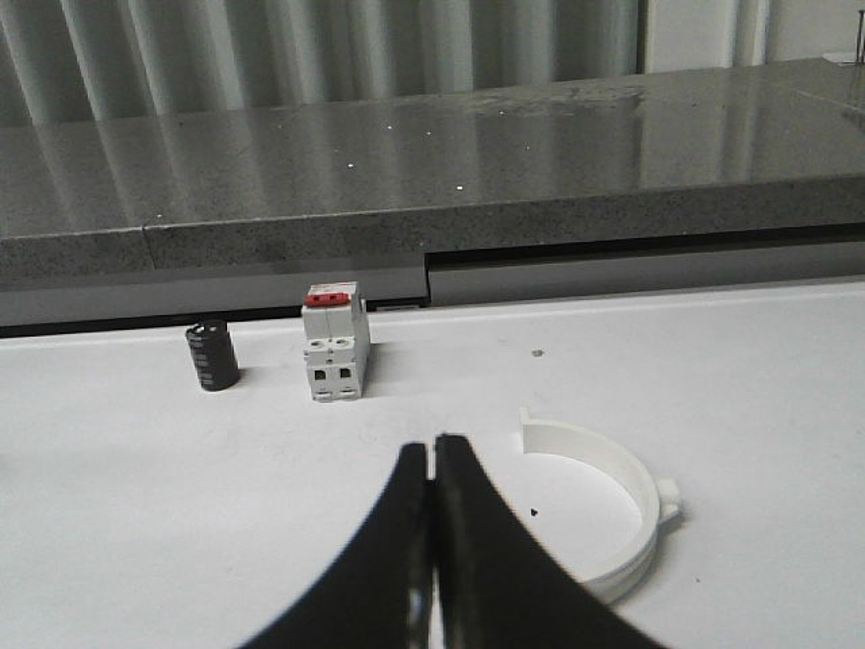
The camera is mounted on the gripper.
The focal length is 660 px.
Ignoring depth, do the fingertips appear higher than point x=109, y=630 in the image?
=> Yes
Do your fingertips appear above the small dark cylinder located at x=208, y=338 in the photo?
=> No
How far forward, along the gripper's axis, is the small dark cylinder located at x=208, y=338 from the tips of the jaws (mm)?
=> 344 mm
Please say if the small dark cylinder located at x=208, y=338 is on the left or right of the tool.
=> Left
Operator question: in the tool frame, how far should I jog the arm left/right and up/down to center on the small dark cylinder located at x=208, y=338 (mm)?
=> 164 mm left / 118 mm down
